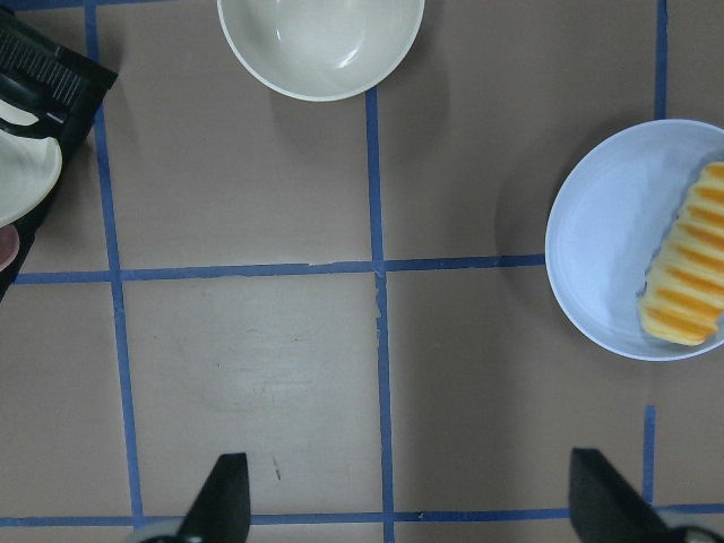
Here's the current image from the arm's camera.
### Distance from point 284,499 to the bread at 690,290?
0.400 metres

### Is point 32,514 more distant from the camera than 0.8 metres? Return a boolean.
False

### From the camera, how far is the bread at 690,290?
0.420 metres

